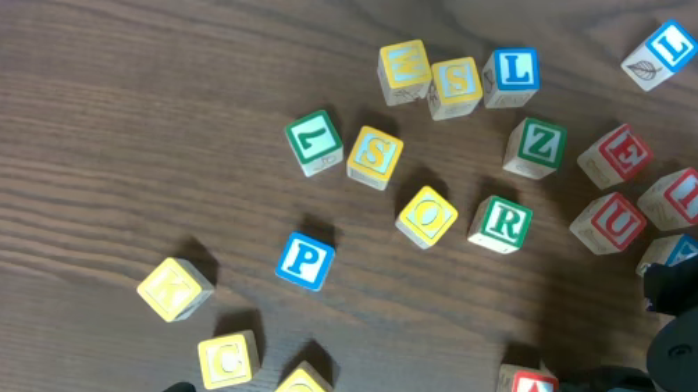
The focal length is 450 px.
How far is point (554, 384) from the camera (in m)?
0.292
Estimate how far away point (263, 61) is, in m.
0.334
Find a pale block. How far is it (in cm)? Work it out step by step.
Pixel: (609, 223)
Edge pixels: (587, 246), (630, 203)
Size in the image = sqrt((630 - 587)^2 + (246 - 203)^2) = 61 px
Real size: about 4.0 cm
Depth = focal length * real size / size in the image = 450 * 4.0 / 61 = 29.5 cm
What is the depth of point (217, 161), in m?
0.325
